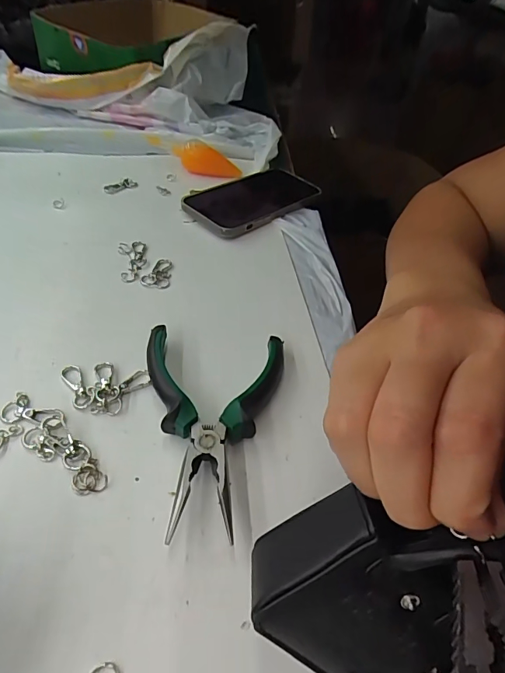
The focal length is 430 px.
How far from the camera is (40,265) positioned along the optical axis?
1.285 feet

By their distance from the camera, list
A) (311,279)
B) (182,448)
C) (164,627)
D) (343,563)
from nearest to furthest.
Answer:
(343,563), (164,627), (182,448), (311,279)

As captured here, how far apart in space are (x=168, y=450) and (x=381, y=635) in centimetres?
15.0

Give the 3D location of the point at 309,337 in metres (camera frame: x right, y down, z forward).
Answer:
(0.046, 0.001, 0.349)

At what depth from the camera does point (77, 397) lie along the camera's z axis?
0.943 ft

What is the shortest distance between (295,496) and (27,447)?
163 millimetres

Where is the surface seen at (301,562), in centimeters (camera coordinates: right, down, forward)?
(1.8, 8.4, 16.1)

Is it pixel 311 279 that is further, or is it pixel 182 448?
pixel 311 279

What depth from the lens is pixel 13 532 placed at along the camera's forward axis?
0.744ft

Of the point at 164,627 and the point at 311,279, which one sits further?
the point at 311,279

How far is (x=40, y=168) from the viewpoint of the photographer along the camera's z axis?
50.3 cm

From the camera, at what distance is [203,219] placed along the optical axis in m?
0.44

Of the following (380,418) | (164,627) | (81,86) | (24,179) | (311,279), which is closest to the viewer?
(380,418)

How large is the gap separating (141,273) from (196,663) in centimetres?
29.0

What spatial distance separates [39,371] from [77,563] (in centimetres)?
14.0

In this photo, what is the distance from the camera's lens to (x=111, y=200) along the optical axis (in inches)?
18.98

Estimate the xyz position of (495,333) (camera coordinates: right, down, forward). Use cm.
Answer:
(8.0, -0.1, 14.2)

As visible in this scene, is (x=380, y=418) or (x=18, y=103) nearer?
(x=380, y=418)

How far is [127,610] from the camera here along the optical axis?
0.678 feet

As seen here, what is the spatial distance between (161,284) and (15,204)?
0.20 metres

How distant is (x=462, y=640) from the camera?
0.12 meters

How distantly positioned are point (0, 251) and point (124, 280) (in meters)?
0.13

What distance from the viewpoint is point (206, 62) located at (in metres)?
0.65
